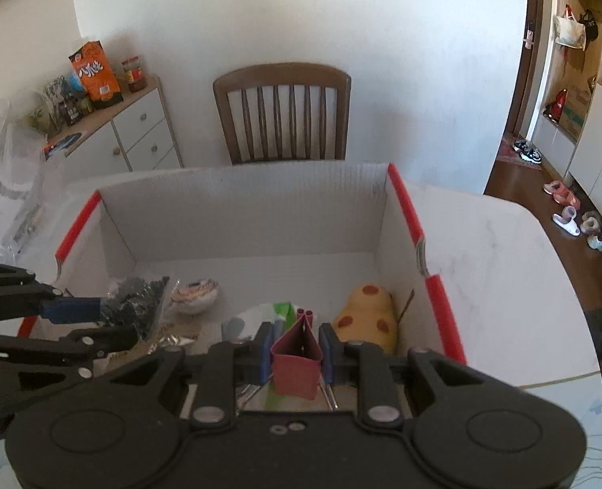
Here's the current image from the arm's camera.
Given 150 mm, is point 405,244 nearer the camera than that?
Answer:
no
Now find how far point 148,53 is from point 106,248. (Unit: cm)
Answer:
It's about 97.1 cm.
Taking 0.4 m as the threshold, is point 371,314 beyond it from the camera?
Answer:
no
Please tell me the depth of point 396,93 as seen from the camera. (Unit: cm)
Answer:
Its depth is about 85.9 cm.
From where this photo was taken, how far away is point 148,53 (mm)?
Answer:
Roughly 810 mm from the viewpoint.
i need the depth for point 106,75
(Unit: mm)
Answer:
Estimated at 696 mm.
